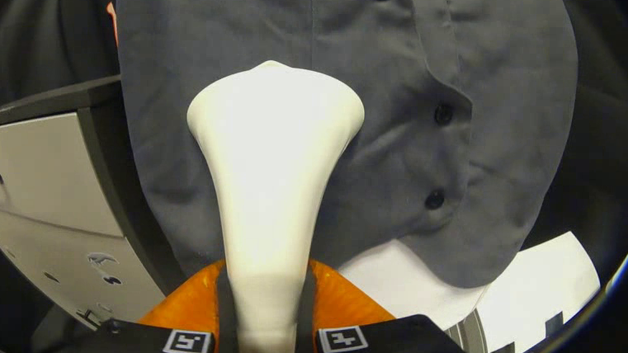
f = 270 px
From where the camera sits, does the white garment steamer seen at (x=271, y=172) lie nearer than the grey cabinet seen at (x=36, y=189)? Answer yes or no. Yes.
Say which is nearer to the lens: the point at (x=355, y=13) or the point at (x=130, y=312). The point at (x=355, y=13).
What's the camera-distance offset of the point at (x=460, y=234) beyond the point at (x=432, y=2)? ~8.2 cm.
